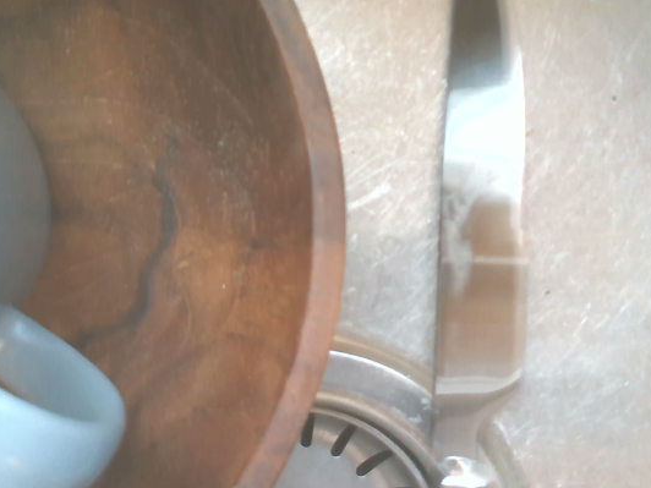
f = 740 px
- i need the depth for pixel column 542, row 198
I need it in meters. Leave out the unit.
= 0.173
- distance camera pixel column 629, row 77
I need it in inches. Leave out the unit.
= 6.8
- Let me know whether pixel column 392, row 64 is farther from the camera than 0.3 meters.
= no
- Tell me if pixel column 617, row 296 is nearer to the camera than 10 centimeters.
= no
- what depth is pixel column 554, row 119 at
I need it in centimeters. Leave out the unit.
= 17.3
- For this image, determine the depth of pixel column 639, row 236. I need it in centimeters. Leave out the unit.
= 17.3
